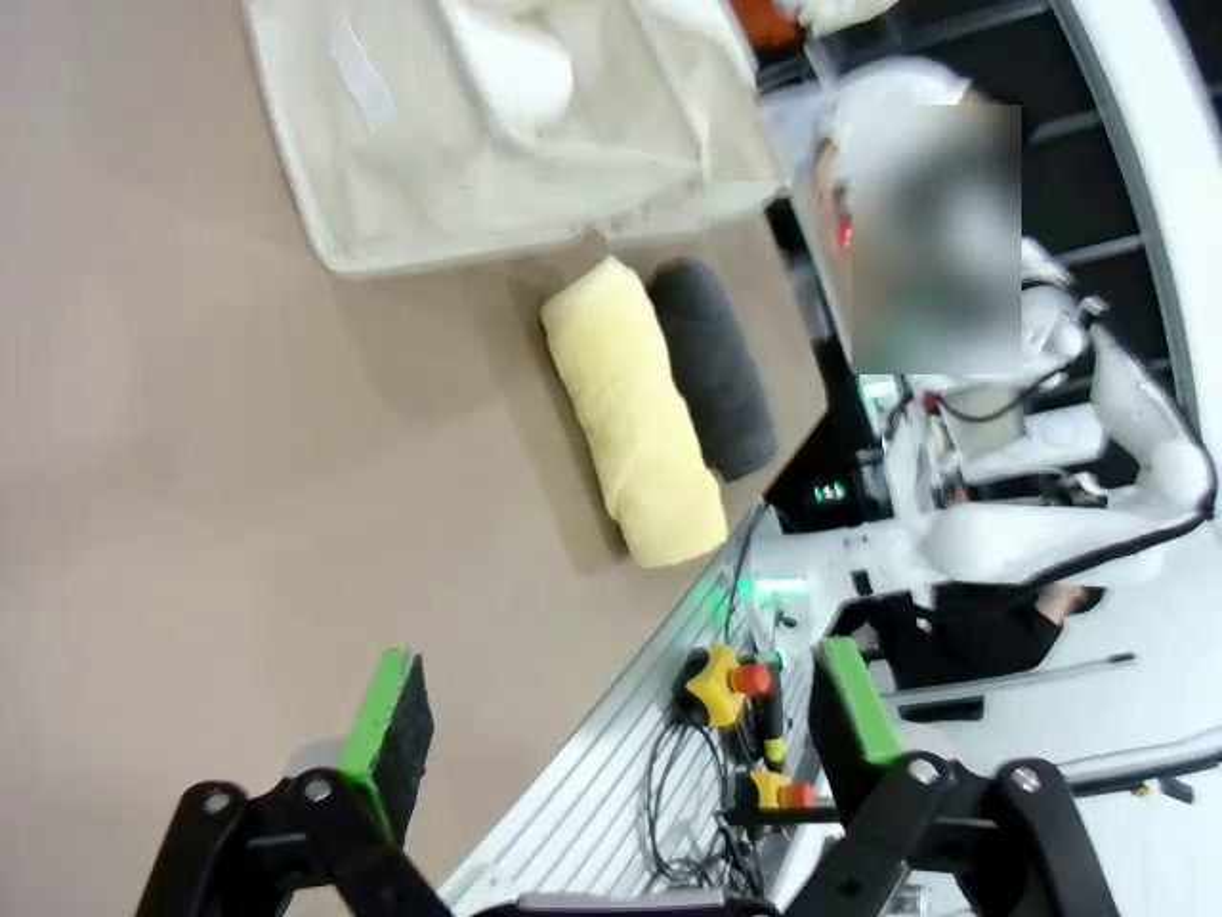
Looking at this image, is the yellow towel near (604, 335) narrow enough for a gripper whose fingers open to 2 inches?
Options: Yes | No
No
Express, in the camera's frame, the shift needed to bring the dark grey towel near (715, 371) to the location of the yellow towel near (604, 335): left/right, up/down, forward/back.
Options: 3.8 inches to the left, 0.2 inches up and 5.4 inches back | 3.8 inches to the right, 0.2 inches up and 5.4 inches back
3.8 inches to the left, 0.2 inches up and 5.4 inches back
